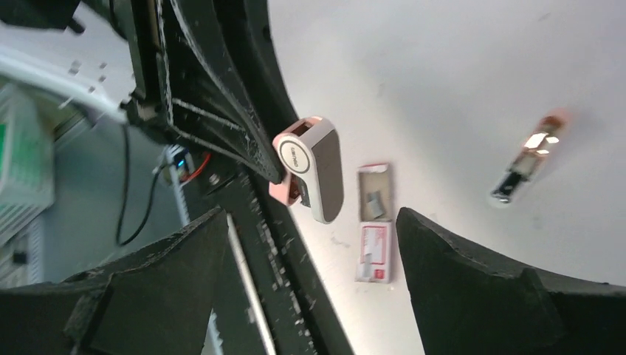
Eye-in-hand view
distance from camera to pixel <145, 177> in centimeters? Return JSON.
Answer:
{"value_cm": 57.1}
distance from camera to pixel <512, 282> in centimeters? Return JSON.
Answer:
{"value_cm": 6.8}
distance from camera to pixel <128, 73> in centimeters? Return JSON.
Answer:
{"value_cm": 40.2}
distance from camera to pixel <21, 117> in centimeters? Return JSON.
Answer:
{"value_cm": 67.9}
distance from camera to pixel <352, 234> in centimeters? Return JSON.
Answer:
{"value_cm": 39.3}
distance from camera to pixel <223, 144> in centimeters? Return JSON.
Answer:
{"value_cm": 20.1}
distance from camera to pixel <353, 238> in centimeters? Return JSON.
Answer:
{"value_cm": 39.1}
